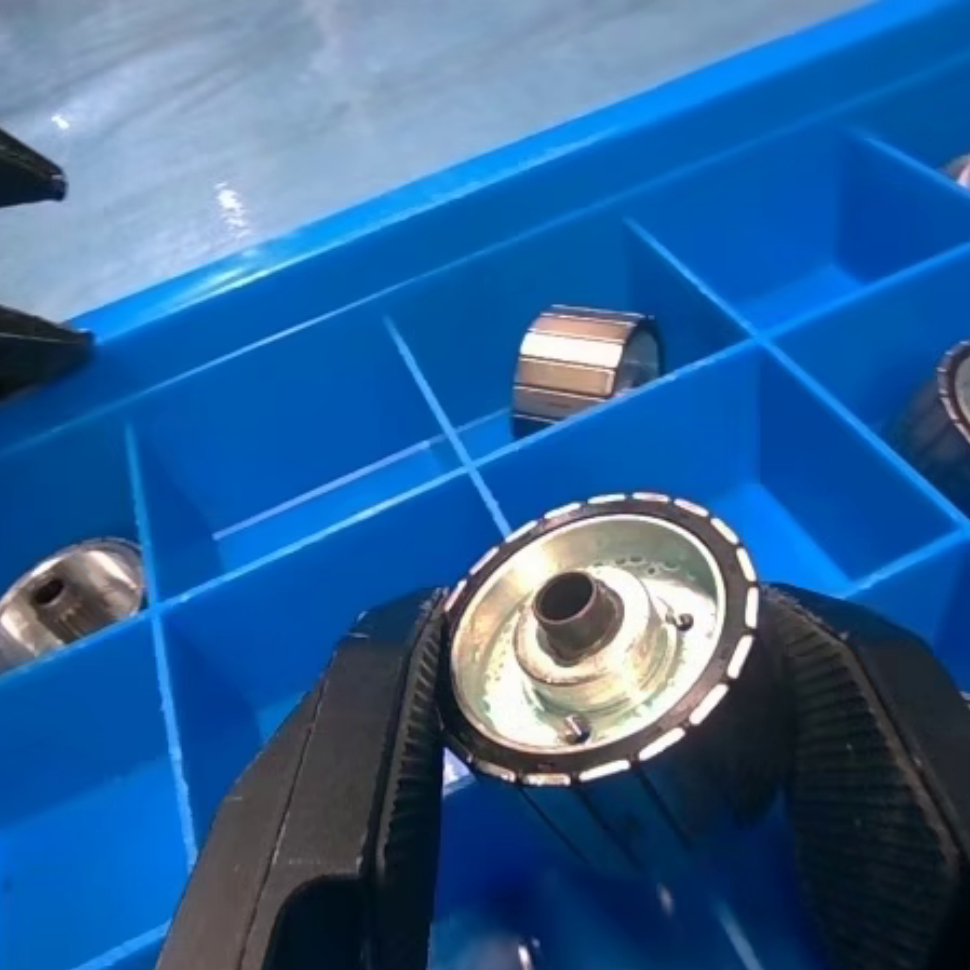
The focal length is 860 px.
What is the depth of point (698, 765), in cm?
7.8
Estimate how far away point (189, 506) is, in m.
0.172
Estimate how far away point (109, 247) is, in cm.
32.5
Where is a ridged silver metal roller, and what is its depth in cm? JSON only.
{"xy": [616, 692], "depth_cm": 8.0}
